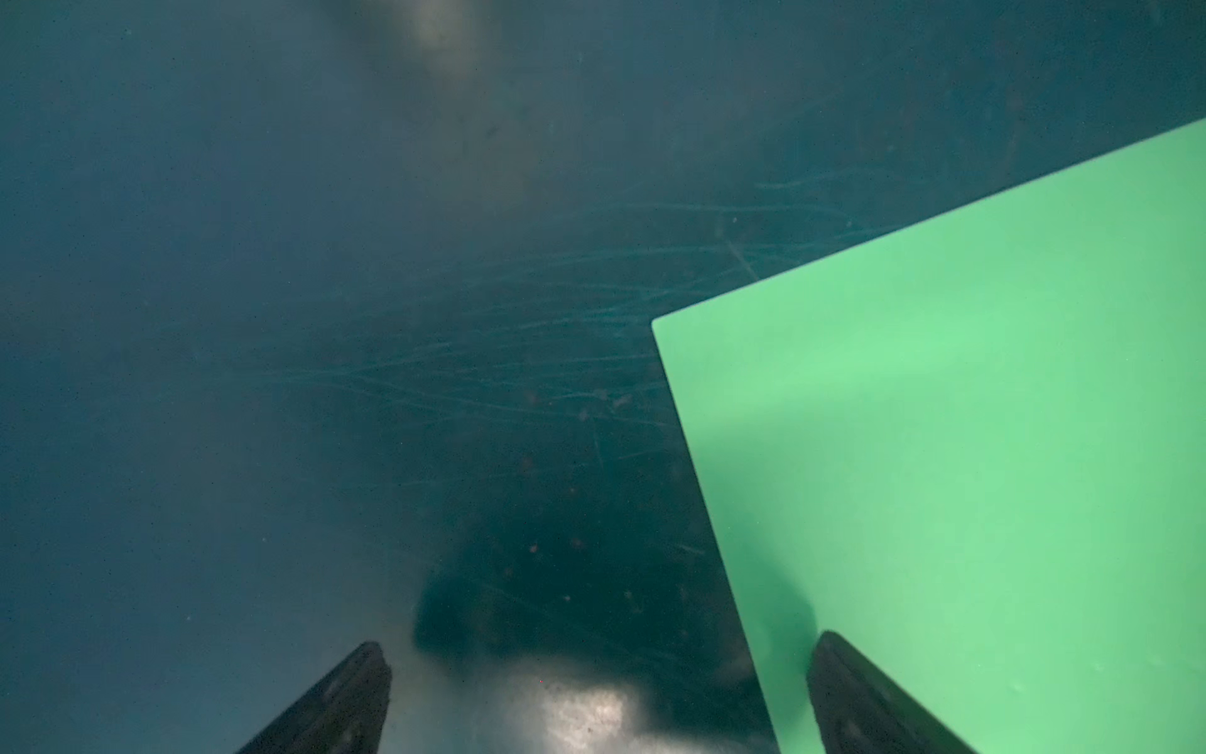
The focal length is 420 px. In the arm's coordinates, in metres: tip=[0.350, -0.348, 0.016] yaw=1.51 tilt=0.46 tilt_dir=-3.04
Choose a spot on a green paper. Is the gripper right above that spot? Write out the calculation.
Green paper: pixel (939, 401)
Spot straight below the gripper: (594, 627)
Offset right in the image ≈ 0.076 m
Offset up in the image ≈ 0.050 m
Image right, in the arm's axes = (cos(yaw), sin(yaw)) = (cos(1.51), sin(1.51)) = (0.061, 0.998)
Image up, in the arm's axes = (-sin(yaw), cos(yaw)) = (-0.998, 0.061)
Move = offset right * image right + offset up * image up = 0.076 * (0.061, 0.998) + 0.050 * (-0.998, 0.061) = (-0.045, 0.079) m
Target = tip + move = (0.350, -0.348) + (-0.045, 0.079) = (0.305, -0.269) m
Distance to move = sqrt((-0.045)^2 + 0.079^2) = 0.091 m
Lined up (within 0.02 m)? 0.091 >= 0.02, so no
